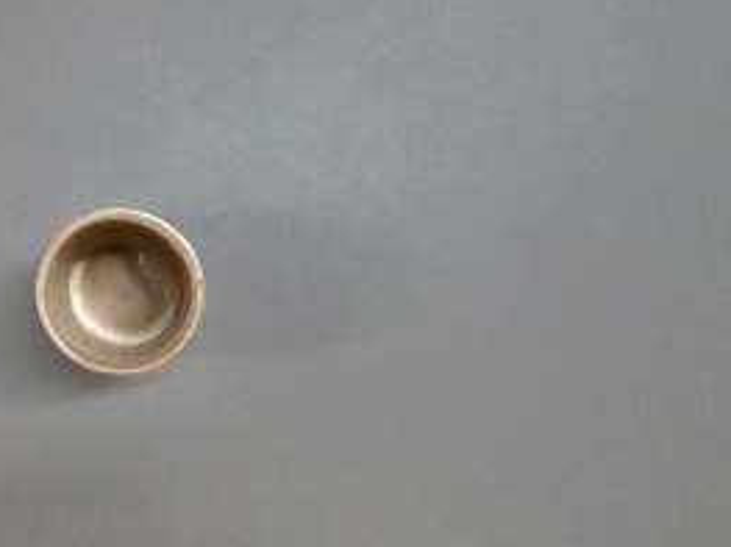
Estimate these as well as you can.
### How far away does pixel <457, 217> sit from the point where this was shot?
67.1 centimeters

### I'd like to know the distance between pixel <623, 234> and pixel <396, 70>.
16.9 centimeters

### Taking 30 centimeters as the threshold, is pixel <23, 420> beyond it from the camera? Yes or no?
Yes

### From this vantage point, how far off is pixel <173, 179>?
63.7 centimeters

